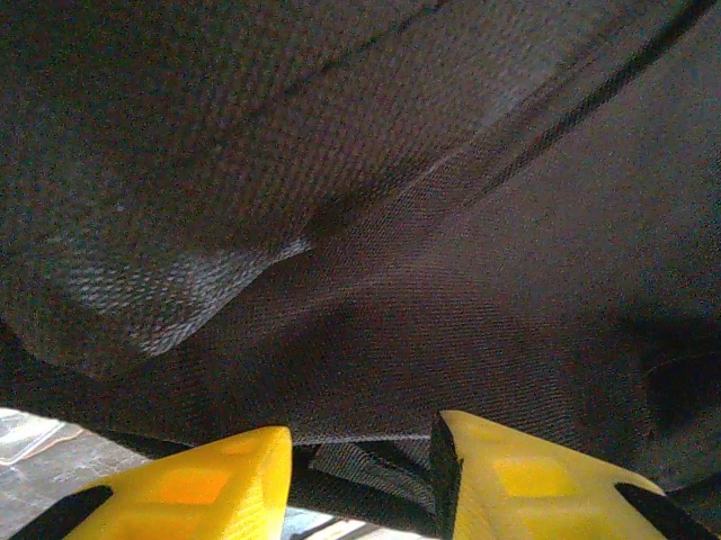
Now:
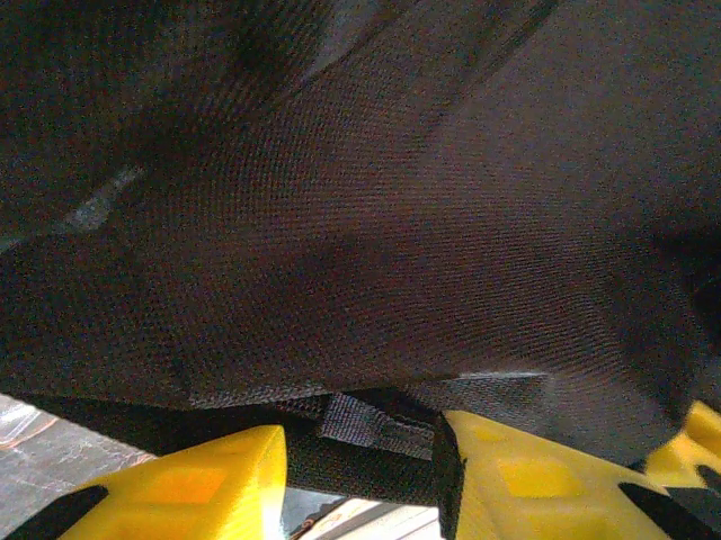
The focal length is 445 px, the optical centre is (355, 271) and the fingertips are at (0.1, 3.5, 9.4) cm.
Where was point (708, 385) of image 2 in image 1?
[652, 458]
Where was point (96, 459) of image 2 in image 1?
[86, 480]
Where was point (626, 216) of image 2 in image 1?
[597, 303]
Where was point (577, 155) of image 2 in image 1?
[560, 253]
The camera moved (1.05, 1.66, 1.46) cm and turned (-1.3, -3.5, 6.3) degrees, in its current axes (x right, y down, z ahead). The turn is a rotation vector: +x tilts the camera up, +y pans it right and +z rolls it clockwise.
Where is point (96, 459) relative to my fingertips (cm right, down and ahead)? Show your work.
Match in image 1: (86, 480)
Lens distortion: small
Corrected for the turn = (86, 480) rotated by (1.3, 3.5, -6.3) degrees = (147, 487)
Disparity in x = 147 - 96 = 51 px
Pixels from centre = 147 - 355 = -208 px
Depth = (focal length × move right - pixels from centre × move ahead) / disparity = (445 × 1.05 - (-208) × 1.46) / 51 = (467.25 - (-303.68)) / 51 = 770.93 / 51 = 15.1 cm
Right of the camera ≈ -8.9 cm
Down from the camera ≈ 6.5 cm
Offset = (right, down, depth) - fingertips = (-8.9, 6.5, 15.1) - (0.1, 3.5, 9.4) = (-9.0, 3.0, 5.7) cm
Between the fingers? no
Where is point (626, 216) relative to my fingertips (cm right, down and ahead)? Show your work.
Match in image 1: (597, 303)
Lens distortion: small
Corrected for the turn = (597, 303) rotated by (1.3, 3.5, -6.3) degrees = (635, 265)
Disparity in y = 265 - 216 = 49 px
Pixels from centre = 265 - 271 = -6 px
Depth = (focal length × move down - pixels from centre × move ahead) / disparity = (445 × 1.66 - (-6) × 1.46) / 49 = (738.7 - (-8.76)) / 49 = 747.46 / 49 = 15.3 cm
Right of the camera ≈ 9.5 cm
Down from the camera ≈ -1.9 cm
Offset = (right, down, depth) - fingertips = (9.5, -1.9, 15.3) - (0.1, 3.5, 9.4) = (9.4, -5.4, 5.9) cm
Between the fingers? no
